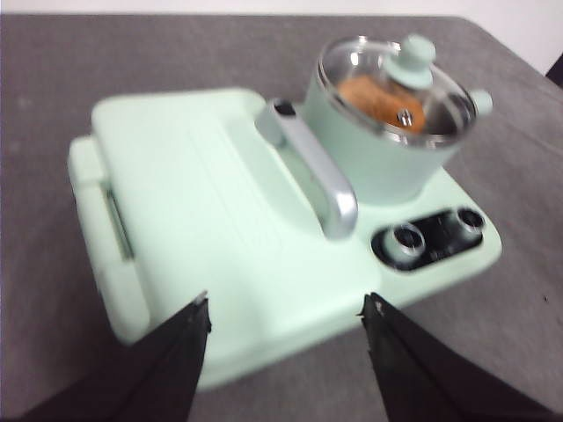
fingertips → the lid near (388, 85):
29.6 cm
